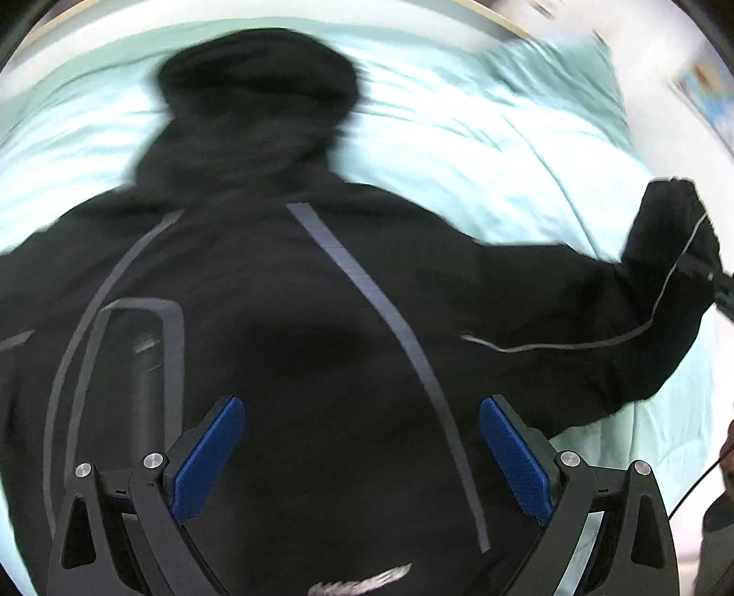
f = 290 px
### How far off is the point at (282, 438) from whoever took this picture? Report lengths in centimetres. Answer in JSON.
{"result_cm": 18.5}

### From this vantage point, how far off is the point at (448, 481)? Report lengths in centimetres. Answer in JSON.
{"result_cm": 20.1}

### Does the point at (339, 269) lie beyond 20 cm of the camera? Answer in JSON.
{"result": true}

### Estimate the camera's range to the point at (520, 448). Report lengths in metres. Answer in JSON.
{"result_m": 0.076}

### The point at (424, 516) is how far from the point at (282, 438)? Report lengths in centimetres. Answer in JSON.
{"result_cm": 13.0}

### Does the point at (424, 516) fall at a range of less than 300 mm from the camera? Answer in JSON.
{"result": true}

